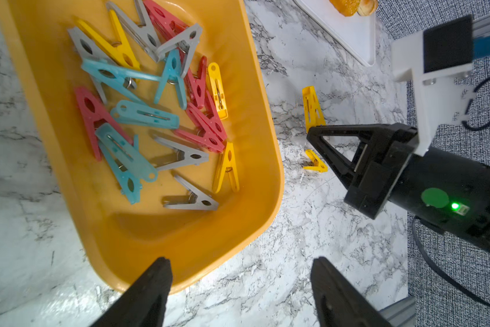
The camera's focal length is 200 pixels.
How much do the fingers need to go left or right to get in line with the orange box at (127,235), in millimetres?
I'd say 94 millimetres left.
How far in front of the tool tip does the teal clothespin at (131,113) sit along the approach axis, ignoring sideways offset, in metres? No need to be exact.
0.09 metres more.
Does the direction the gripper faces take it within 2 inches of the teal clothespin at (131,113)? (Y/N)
N
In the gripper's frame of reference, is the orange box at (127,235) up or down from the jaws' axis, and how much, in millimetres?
It's 46 millimetres down in the gripper's frame.
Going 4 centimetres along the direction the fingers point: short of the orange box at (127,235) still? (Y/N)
Y
